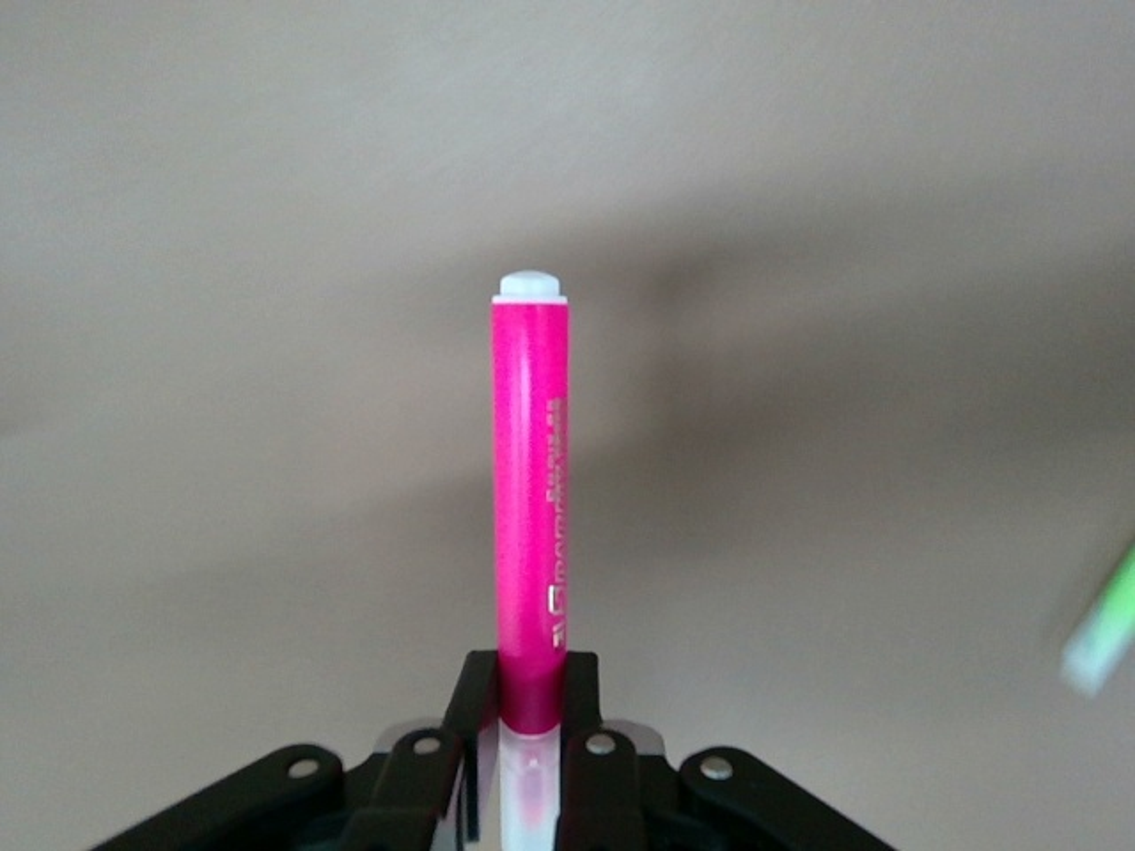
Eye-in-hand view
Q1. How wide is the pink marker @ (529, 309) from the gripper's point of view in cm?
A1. 1.4

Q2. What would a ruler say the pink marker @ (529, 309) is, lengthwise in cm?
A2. 9.6

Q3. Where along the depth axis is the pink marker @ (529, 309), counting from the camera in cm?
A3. 13.1

